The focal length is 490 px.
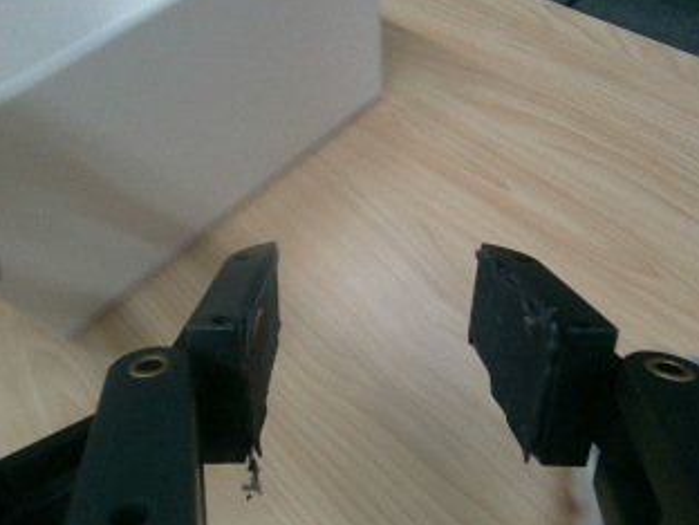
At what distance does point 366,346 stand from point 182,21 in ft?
0.610

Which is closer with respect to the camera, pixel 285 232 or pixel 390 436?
pixel 390 436

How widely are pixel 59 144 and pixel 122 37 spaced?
0.055m

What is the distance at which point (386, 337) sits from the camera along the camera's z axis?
0.890 feet

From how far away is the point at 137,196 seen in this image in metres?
0.260

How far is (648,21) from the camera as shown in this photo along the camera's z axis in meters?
1.356

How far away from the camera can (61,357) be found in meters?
0.278

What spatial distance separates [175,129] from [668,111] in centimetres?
32.5

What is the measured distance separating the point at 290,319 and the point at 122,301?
4.25 inches

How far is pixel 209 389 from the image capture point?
0.075m

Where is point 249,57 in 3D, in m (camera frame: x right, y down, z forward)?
(-0.054, -0.110, 0.259)

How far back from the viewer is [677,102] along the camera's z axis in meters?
0.346

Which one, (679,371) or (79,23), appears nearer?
(679,371)

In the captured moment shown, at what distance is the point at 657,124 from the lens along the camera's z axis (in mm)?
337

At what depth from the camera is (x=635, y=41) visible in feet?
1.256

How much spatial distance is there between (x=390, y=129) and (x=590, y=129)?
0.136 meters

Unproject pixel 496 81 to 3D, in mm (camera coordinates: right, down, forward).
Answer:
(110, -136, 371)

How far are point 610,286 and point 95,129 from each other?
0.280 metres

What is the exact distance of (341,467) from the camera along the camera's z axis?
0.238 metres

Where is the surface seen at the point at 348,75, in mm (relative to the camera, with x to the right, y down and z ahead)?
(-1, -126, 327)

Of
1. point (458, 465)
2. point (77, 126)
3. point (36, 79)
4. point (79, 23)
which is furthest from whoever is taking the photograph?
point (79, 23)

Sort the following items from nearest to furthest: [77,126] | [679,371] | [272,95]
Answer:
[679,371]
[77,126]
[272,95]

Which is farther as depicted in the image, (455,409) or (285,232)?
(285,232)
